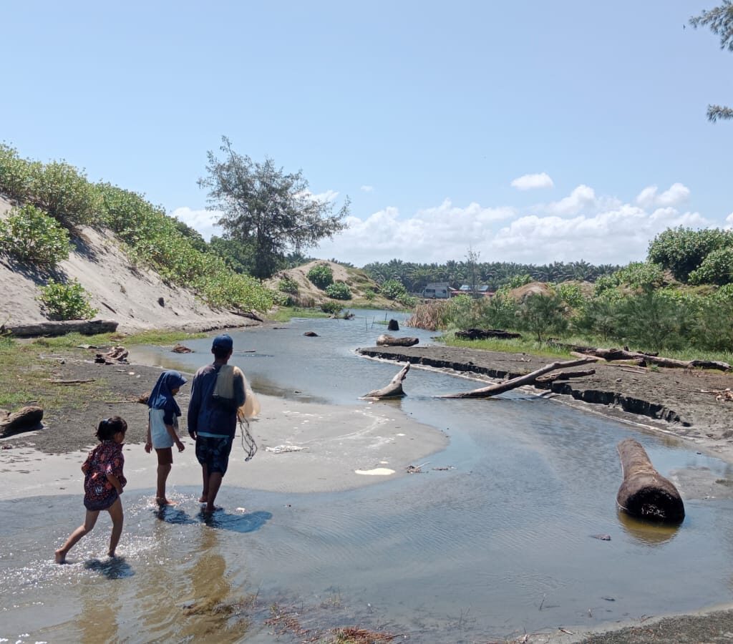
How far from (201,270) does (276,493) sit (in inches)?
1502

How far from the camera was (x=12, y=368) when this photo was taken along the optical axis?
46.4ft

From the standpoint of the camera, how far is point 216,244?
78.1m

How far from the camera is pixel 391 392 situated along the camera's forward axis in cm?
1667

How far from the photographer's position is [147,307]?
34.0 m

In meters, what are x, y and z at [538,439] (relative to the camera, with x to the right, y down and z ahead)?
(3.16, 2.16, 12.49)

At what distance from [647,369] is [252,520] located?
1625cm

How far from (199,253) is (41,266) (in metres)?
18.9

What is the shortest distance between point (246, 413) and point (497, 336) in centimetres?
2523

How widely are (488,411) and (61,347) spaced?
12373 mm

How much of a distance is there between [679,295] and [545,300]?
832 centimetres

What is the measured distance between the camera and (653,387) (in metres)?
17.0

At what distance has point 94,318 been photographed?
26.1 metres

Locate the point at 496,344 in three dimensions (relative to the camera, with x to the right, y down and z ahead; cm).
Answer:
(558, 97, 2917)

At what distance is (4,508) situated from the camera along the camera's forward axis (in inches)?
265

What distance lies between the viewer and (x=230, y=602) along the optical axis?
206 inches

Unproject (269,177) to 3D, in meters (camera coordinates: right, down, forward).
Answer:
(-9.41, -13.99, 65.94)

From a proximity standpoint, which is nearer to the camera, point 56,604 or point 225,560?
point 56,604

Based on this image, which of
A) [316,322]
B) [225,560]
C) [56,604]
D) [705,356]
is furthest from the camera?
[316,322]

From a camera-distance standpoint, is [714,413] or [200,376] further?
[714,413]

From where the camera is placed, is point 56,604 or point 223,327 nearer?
point 56,604

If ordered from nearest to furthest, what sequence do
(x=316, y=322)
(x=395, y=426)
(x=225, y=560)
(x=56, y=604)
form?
1. (x=56, y=604)
2. (x=225, y=560)
3. (x=395, y=426)
4. (x=316, y=322)

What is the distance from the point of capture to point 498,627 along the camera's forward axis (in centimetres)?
508
